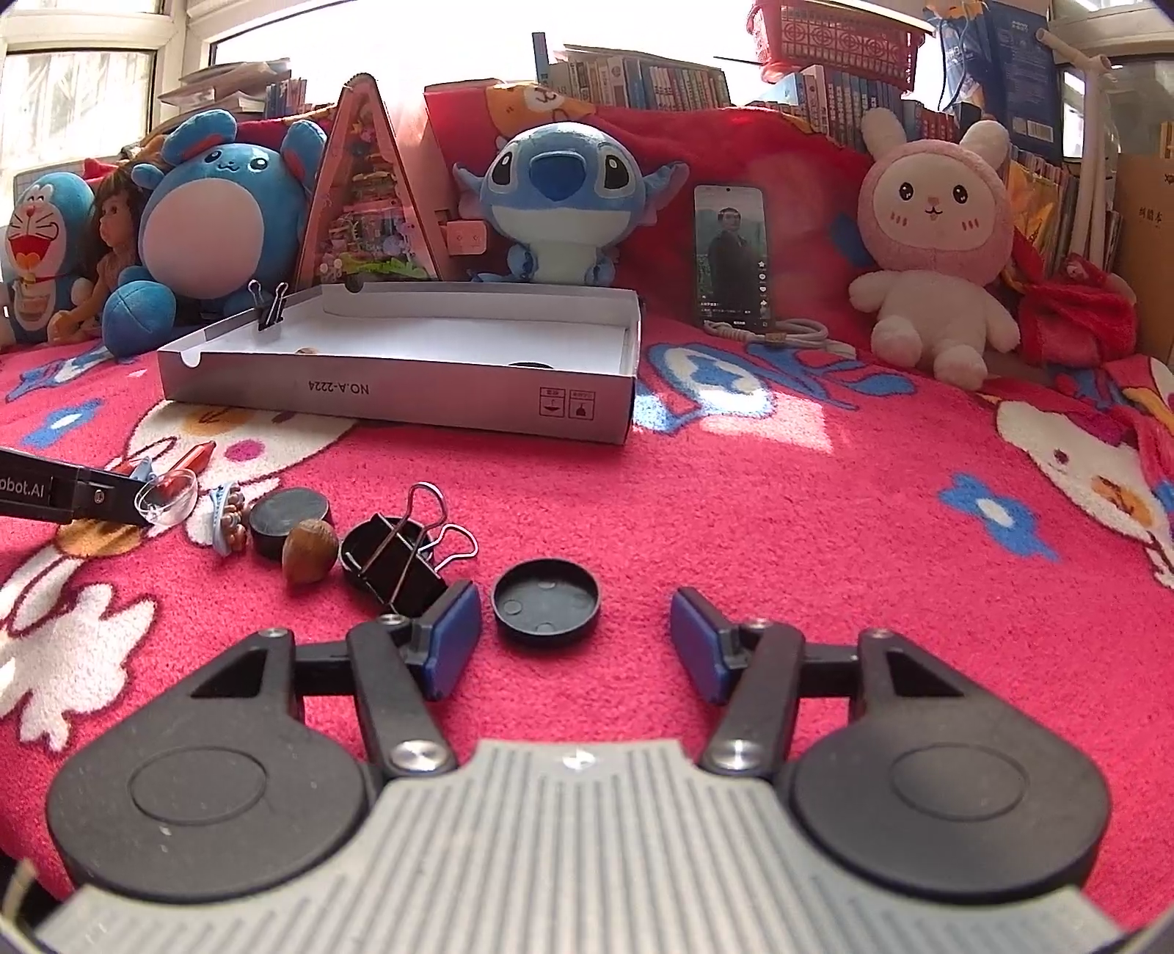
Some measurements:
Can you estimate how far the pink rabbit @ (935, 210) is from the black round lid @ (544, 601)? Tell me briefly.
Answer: roughly 47.9 cm
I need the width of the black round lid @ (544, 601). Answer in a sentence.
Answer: It's about 3.2 cm across.
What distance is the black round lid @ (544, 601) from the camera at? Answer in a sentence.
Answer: It's about 16.1 cm away.
